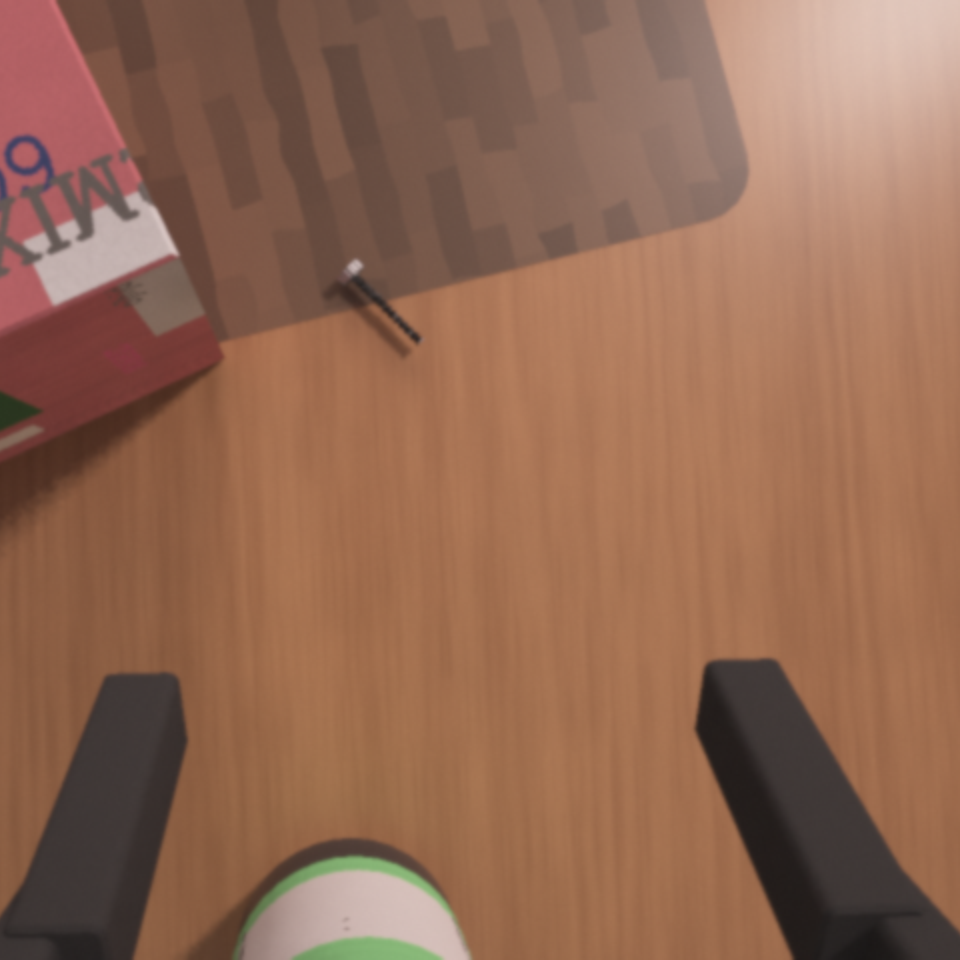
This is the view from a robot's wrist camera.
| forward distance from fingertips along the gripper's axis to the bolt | 15 centimeters |
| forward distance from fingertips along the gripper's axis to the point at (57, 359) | 8 centimeters |
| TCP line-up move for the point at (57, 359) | left by 7 centimeters, then up by 2 centimeters |
